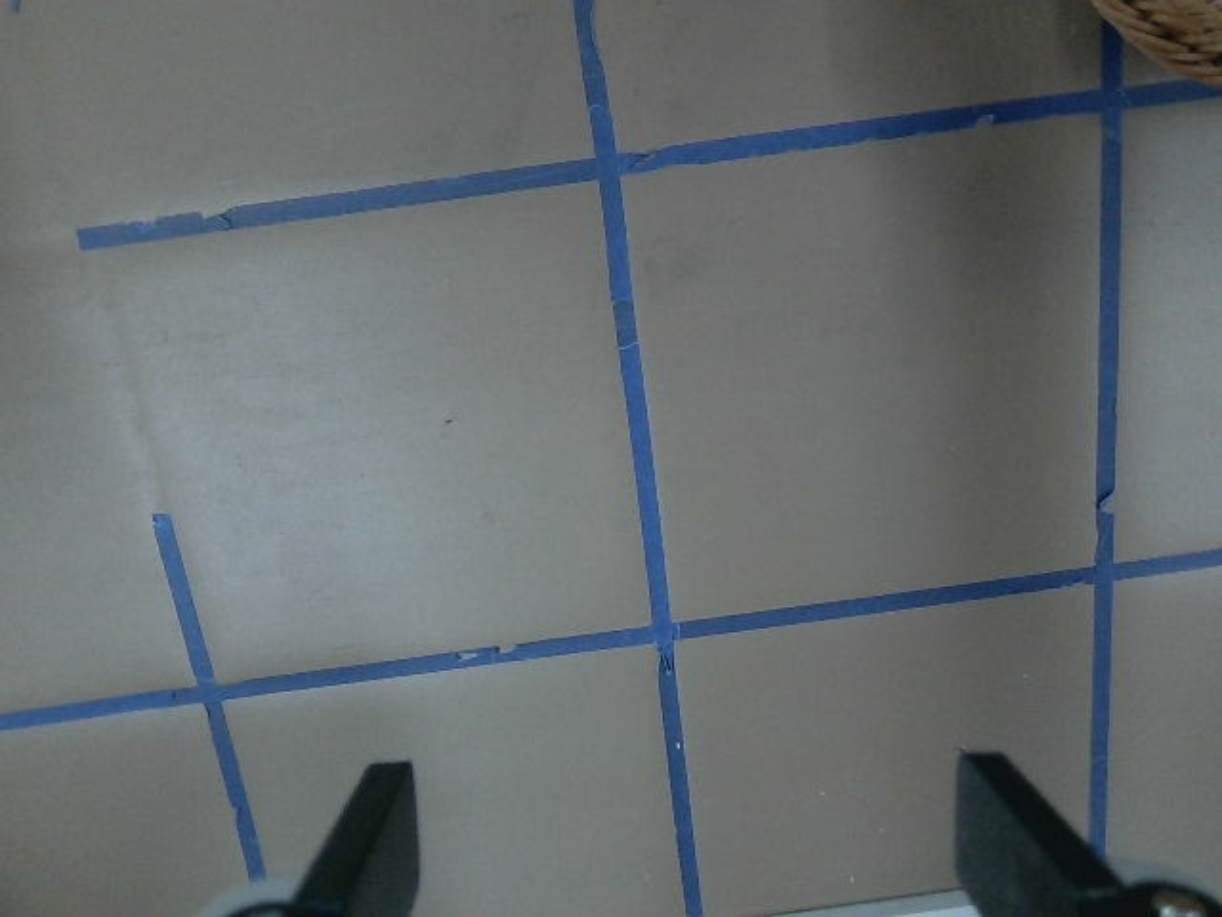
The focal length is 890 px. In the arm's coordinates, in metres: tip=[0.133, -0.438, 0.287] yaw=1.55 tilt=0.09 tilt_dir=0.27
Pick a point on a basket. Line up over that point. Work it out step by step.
Basket: at (1177, 33)
Spot straight below the gripper: (624, 461)
Error right in the image ≈ 0.213 m
Error up in the image ≈ 0.176 m
Image right, in the arm's axes = (cos(yaw), sin(yaw)) = (cos(1.55), sin(1.55)) = (0.021, 1.000)
Image up, in the arm's axes = (-sin(yaw), cos(yaw)) = (-1.000, 0.021)
Move = error right × image right + error up × image up = 0.213 × (0.021, 1.000) + 0.176 × (-1.000, 0.021) = (-0.172, 0.217) m
Target = tip + move = (0.133, -0.438) + (-0.172, 0.217) = (-0.039, -0.221) m
Length of the move = √((-0.172)² + 0.217²) = 0.277 m
Lined up before the move (within 0.02 m)? 0.277 ≥ 0.02, so no
